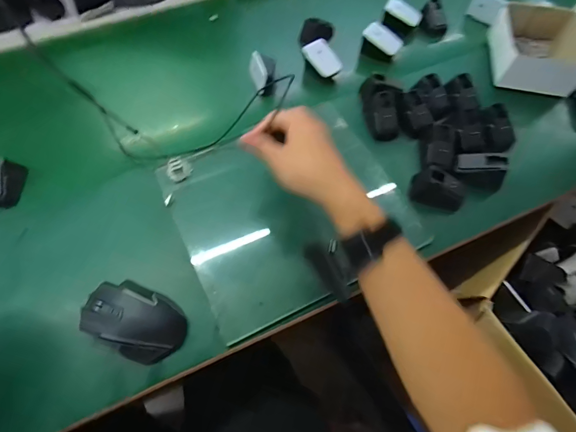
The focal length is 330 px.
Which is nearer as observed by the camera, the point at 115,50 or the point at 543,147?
the point at 543,147

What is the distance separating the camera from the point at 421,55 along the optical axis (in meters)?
0.644

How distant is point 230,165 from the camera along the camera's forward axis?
1.695 ft

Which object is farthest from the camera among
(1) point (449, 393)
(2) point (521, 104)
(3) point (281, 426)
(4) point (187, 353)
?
(2) point (521, 104)

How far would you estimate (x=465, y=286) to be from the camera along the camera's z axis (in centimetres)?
49.9

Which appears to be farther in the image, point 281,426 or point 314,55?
point 314,55

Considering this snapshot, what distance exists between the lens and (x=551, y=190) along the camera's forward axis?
53.7 cm

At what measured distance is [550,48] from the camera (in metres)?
0.625

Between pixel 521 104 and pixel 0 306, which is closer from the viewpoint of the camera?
pixel 0 306

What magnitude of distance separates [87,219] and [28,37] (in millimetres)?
438

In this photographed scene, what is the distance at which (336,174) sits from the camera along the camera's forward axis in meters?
0.327

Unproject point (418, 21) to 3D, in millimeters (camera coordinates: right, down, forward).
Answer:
(246, -370, 643)

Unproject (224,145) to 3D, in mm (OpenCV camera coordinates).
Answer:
(-99, -108, 497)

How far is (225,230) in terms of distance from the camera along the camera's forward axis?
1.822ft

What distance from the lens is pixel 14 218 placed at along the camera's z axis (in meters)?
0.445

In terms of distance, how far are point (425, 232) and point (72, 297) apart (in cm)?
48.9

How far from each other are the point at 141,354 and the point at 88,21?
680 mm

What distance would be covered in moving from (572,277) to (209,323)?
55.4 cm

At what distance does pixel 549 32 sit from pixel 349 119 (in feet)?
1.387

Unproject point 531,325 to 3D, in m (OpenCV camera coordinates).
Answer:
(0.299, 0.136, 0.428)

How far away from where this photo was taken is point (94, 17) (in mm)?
650

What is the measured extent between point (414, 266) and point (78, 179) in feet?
1.597

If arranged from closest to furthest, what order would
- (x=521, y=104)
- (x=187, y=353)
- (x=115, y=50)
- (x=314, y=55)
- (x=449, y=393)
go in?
(x=449, y=393)
(x=187, y=353)
(x=314, y=55)
(x=521, y=104)
(x=115, y=50)
